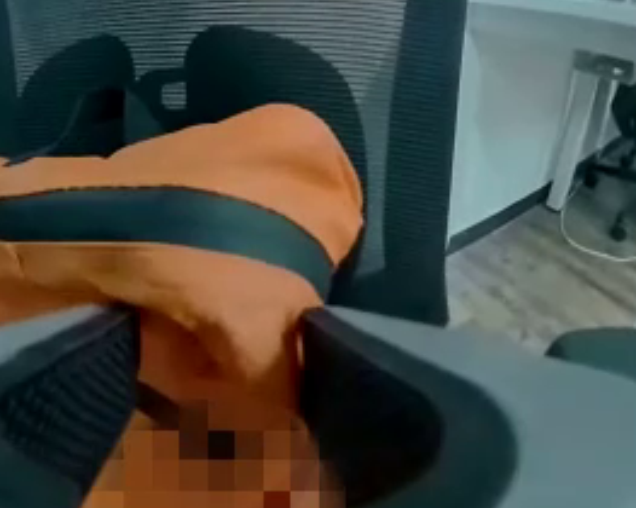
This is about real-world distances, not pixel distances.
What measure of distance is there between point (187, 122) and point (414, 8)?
0.188 m

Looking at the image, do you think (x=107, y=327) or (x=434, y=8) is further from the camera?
(x=434, y=8)

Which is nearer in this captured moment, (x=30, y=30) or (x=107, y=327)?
(x=107, y=327)

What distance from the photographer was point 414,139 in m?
0.258

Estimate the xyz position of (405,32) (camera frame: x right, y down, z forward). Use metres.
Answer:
(0.069, -0.148, 0.230)

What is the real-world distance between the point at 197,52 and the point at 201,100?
0.038 m

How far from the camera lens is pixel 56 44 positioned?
223mm

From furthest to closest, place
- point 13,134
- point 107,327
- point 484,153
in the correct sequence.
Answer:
point 484,153, point 13,134, point 107,327

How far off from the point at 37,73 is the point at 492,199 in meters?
1.293

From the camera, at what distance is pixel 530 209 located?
149.7cm

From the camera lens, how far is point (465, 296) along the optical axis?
45.63 inches

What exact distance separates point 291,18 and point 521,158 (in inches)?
48.20

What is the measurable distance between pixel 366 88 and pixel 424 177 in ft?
0.251

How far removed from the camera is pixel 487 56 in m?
0.787

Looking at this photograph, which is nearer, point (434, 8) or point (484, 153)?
point (434, 8)

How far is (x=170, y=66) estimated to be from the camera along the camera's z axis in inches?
9.20

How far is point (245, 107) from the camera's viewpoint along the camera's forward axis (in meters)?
0.246

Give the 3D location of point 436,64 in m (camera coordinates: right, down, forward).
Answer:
(0.089, -0.125, 0.237)

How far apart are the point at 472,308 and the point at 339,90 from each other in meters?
1.022

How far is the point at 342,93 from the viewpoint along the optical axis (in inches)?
9.68

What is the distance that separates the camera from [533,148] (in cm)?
123.5

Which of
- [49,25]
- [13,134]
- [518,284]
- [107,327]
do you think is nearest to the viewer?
[107,327]

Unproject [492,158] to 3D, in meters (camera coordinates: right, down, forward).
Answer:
(0.531, -0.256, 1.087)
